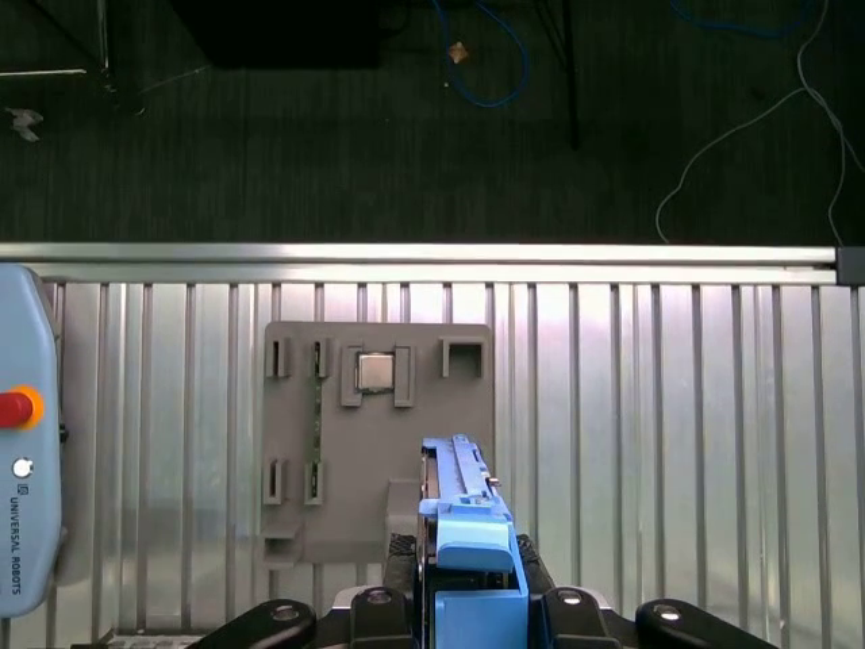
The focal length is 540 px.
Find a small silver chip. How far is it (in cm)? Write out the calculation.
Pixel: (373, 365)
Opposite edges: (375, 353), (375, 391)
Span in pixels = 391 - 353 = 38 px
Physical span: about 3.4 cm
Distance from the camera = focal length * physical span / span in pixels = 540 * 3.4 / 38 = 48.3 cm
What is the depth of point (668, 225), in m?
1.343
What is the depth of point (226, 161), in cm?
131.4
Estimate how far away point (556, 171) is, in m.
1.338
